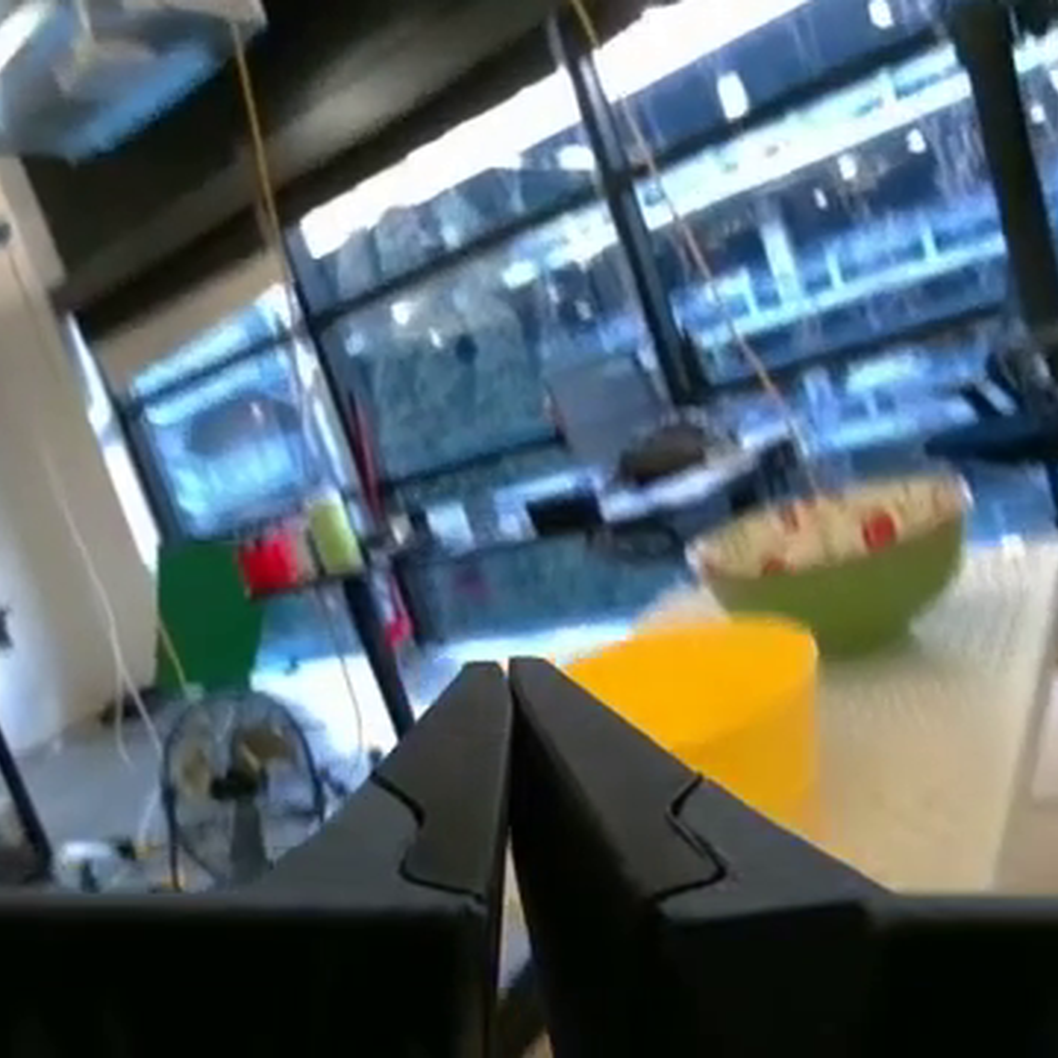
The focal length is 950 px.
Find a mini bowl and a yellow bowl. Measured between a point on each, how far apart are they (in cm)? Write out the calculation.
Mini bowl: at (836, 559), depth ≈ 37.9 cm
Yellow bowl: at (712, 680), depth ≈ 35.5 cm
Difference in the image plane ≈ 7.2 cm
Depth difference = 37.9 − 35.5 = 2.4 cm
Total distance = √(difference in the image plane² + depth difference²) = √(7.2² + 2.4²) = 7.6 cm
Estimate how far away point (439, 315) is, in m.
3.742
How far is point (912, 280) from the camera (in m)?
2.877
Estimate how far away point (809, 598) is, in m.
0.389
